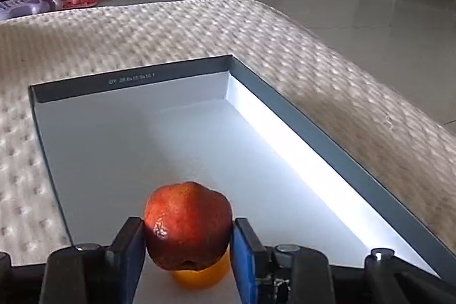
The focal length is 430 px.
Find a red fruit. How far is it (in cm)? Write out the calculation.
Pixel: (188, 217)
Edge pixels: (187, 182), (187, 269)
Apparent size = 269 − 182 = 87 px
Actual size ≈ 3.0 cm
Distance = focal length × actual size ÷ apparent size = 430 × 3.0 ÷ 87 = 14.8 cm
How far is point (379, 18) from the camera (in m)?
2.268
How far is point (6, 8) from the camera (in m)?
1.533
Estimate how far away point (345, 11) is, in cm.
225.9
